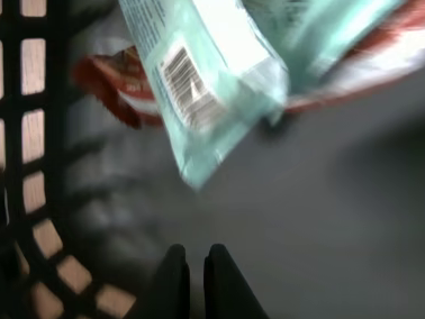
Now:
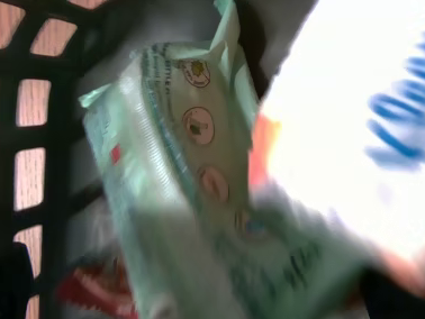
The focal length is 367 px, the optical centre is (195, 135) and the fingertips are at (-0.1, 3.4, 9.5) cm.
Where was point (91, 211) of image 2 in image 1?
[92, 31]
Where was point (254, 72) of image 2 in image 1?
out of view
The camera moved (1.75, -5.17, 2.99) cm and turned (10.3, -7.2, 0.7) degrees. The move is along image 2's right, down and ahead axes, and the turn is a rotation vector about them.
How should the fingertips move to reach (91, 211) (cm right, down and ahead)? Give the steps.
Match in image 1: (92, 31)
Lens distortion: small
Corrected for the turn = (92, 31) rotated by (-10.3, 7.2, -0.7) degrees = (142, 102)
Parallax in y = 102 - 211 = -109 px
Pixels from centre = 102 - 135 = -33 px
Depth = (focal length × move down - pixels from centre × move ahead) / parallax = (367 × (-5.17) - (-33) × 2.99) / (-109) = (-1897.39 - (-98.67)) / (-109) = -1798.72 / (-109) = 16.5 cm
Right of the camera = (x - centre x) × depth / focal length = (91 - 195) × 16.5 / 367 = -4.7 cm
Down from the camera = (y - centre y) × depth / focal length = (211 - 135) × 16.5 / 367 = 3.4 cm
Offset = (right, down, depth) - fingertips = (-4.7, 3.4, 16.5) - (-0.1, 3.4, 9.5) = (-4.6, 0.0, 7.0) cm
Between the fingers? no
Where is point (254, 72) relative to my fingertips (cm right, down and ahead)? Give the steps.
Match in image 1: out of view, so can't triangulate
Depth ≈ 12.6 cm
Right of the camera = (x - centre x) × depth / focal length = (254 - 195) × 12.6 / 367 = 2.0 cm
Down from the camera = (y - centre y) × depth / focal length = (72 - 135) × 12.6 / 367 = -2.2 cm
Offset = (right, down, depth) - fingertips = (2.0, -2.2, 12.6) - (-0.1, 3.4, 9.5) = (2.1, -5.6, 3.1) cm
Between the fingers? no
